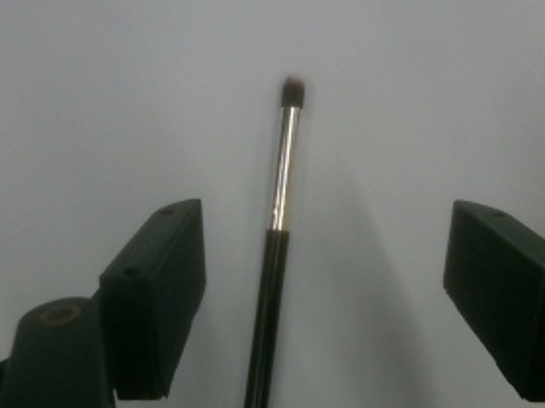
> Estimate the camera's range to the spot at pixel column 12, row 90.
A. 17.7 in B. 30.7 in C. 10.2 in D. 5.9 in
D
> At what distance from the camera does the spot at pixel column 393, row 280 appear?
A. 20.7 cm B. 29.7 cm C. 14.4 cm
C
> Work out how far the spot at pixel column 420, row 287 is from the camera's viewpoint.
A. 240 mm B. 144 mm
B
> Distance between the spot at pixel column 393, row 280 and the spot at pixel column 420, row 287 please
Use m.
0.010 m.
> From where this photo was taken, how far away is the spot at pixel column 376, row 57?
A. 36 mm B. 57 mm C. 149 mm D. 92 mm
C
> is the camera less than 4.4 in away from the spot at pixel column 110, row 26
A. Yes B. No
B
